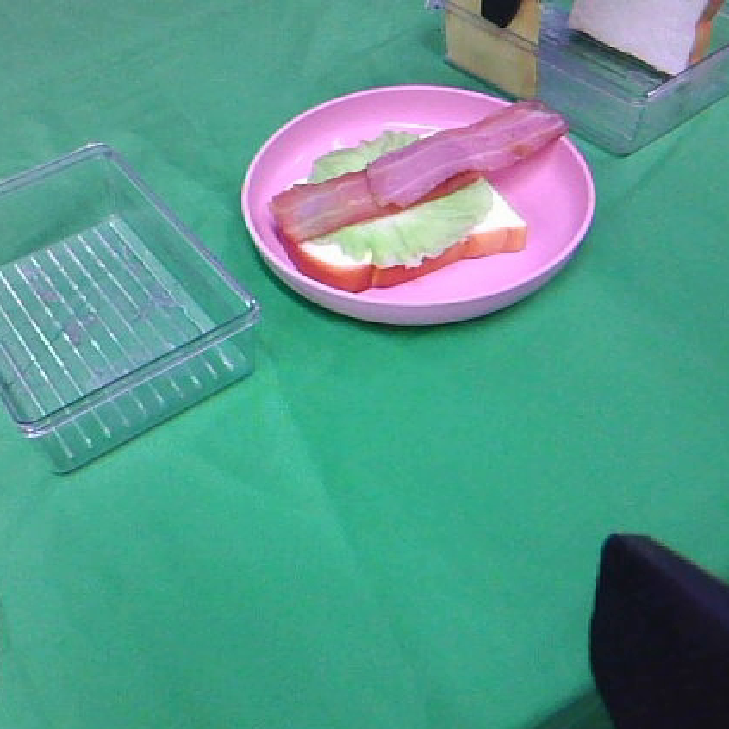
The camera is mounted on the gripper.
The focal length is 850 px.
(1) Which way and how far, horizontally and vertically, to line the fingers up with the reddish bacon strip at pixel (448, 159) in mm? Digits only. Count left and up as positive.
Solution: [-104, 11]
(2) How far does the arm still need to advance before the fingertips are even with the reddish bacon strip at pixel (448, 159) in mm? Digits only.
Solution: 433
